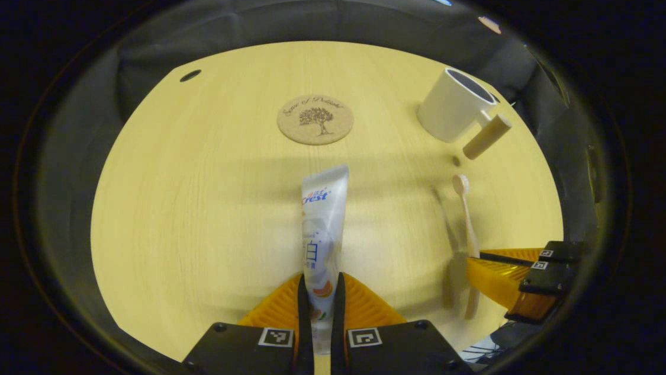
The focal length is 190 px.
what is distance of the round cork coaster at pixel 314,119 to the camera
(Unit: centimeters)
About 22.8 cm.
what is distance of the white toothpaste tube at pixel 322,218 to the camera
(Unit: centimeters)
About 11.5 cm.
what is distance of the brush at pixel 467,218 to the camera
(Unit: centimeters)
About 16.3 cm.
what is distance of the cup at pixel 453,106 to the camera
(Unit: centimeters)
About 18.0 cm.
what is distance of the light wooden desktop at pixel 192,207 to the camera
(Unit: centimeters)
About 16.7 cm.
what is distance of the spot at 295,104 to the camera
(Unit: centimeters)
About 23.8 cm.
